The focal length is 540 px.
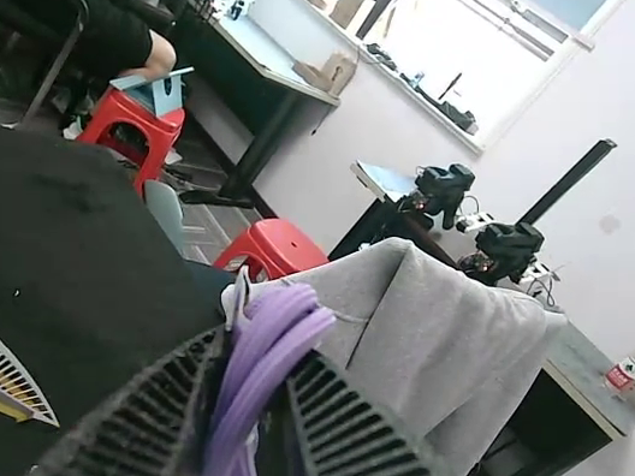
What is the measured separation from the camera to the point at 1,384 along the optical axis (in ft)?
0.788

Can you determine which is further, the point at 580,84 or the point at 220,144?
the point at 220,144

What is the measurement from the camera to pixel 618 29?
6.653 ft

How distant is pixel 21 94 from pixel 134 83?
2.121ft

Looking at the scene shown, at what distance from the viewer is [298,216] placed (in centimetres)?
272.0

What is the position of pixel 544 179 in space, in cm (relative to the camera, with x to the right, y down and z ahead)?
(84.3, -21.7, 210.4)

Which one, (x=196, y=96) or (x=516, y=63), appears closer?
(x=516, y=63)

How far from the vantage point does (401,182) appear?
6.206ft

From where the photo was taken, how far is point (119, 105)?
5.556 feet

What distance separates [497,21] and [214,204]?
1.441 m

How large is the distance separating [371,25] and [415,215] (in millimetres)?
1389

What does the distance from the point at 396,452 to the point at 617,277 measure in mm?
2034

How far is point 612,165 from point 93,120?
1.745 meters

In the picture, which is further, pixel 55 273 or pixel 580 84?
pixel 580 84

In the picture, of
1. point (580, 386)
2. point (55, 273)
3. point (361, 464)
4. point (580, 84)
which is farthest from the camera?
point (580, 84)

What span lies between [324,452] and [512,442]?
72.74 inches

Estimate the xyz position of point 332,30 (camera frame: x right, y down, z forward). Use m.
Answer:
(0.071, -1.011, 2.688)

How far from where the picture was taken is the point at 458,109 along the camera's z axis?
234.2cm

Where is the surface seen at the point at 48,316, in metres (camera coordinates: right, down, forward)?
(-0.268, 0.079, 0.530)

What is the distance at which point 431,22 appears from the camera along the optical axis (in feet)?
8.081

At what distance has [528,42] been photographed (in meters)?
2.207

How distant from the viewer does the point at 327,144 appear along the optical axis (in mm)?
2672

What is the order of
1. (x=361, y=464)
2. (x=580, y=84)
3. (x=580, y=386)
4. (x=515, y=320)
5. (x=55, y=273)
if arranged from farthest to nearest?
1. (x=580, y=84)
2. (x=580, y=386)
3. (x=515, y=320)
4. (x=55, y=273)
5. (x=361, y=464)
